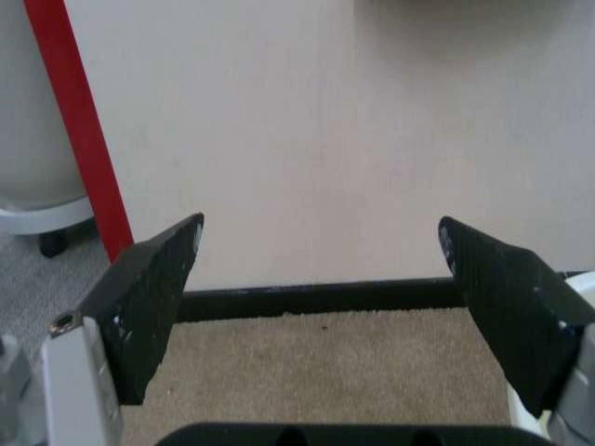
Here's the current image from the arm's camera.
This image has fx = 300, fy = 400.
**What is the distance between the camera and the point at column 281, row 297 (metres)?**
Around 0.562 metres.

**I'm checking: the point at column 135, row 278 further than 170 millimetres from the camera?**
No.

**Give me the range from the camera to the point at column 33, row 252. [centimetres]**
Around 78.7 centimetres.

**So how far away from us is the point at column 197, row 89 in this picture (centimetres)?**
Around 43.0 centimetres.

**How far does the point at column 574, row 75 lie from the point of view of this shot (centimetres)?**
Around 40.5 centimetres.

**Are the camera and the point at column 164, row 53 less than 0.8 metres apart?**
Yes.

